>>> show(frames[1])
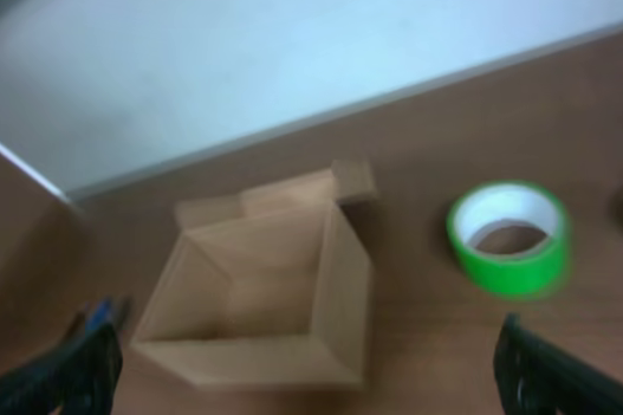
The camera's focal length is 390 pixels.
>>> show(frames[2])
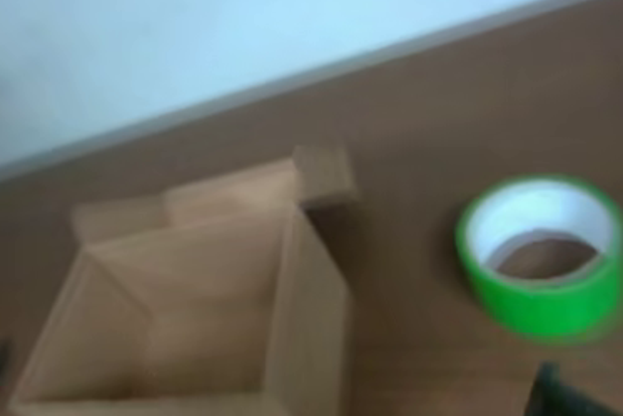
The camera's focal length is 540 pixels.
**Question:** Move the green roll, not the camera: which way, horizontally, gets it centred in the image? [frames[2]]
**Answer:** left

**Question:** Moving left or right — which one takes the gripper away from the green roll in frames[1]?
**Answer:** left

